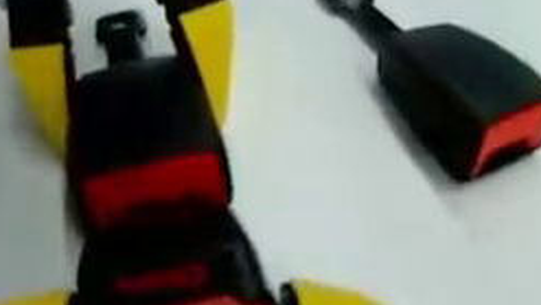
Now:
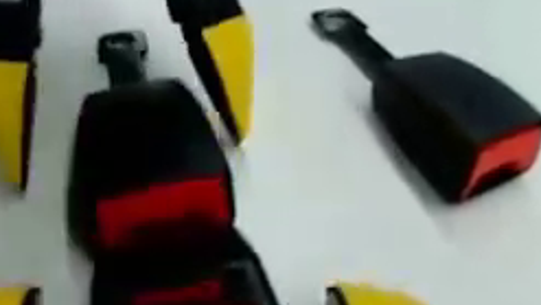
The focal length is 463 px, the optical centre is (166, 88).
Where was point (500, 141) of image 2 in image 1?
[508, 117]
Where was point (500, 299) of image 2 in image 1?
[508, 283]
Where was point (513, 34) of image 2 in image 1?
[526, 6]
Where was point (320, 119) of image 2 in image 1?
[325, 95]
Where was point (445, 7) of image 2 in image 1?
out of view
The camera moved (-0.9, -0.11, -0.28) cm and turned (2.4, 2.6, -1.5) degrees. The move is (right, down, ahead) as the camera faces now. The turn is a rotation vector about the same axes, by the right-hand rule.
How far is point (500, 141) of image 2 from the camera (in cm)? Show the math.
In image 1: (508, 117)
Lens distortion: too large to triangulate
Depth by eye: about 13.2 cm
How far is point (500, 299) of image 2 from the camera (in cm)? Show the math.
In image 1: (508, 283)
Lens distortion: too large to triangulate
Depth by eye: about 11.2 cm
